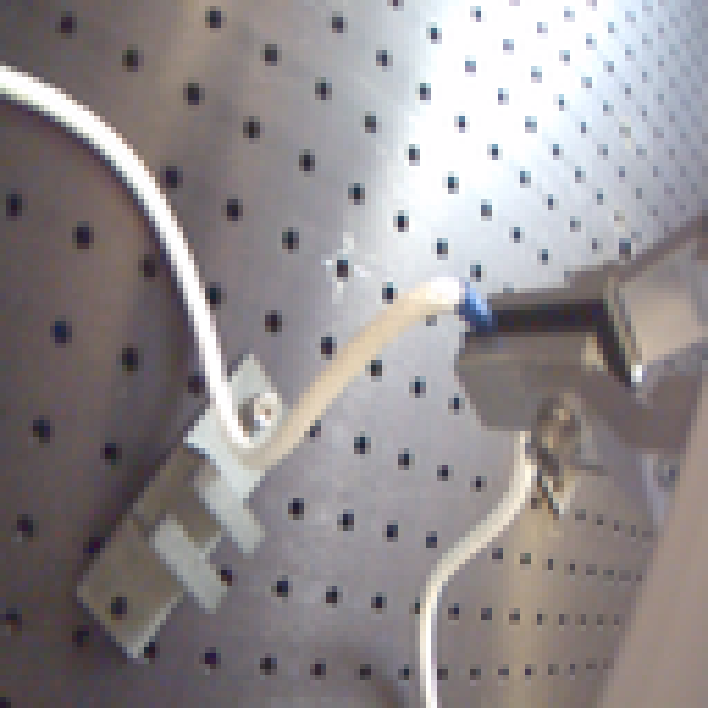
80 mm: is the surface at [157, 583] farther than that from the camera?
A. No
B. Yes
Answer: B. Yes
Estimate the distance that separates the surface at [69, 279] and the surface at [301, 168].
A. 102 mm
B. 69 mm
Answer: A. 102 mm
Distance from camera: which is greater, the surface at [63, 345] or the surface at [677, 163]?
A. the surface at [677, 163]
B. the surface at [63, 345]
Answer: A. the surface at [677, 163]
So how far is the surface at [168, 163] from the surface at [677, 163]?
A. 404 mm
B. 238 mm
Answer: A. 404 mm
